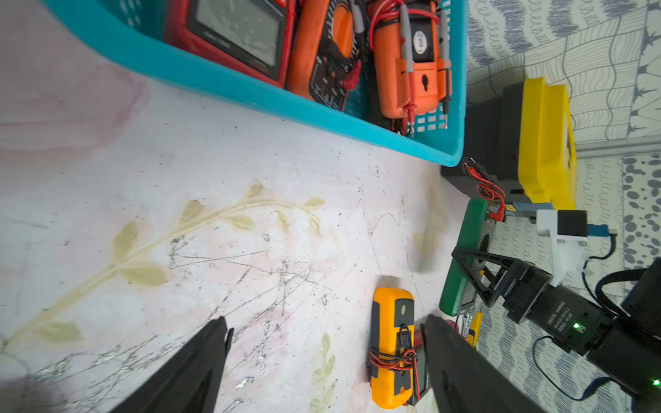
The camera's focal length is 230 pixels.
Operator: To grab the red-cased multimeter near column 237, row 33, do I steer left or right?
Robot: Left.
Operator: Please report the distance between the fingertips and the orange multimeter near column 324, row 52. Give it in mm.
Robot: 210 mm.
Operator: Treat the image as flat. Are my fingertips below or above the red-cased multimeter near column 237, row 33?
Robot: Below.
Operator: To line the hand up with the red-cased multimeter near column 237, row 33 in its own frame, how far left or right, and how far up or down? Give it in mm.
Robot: Left: 61 mm and up: 113 mm.
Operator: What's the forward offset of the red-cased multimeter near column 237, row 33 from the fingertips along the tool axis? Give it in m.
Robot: 0.130 m.
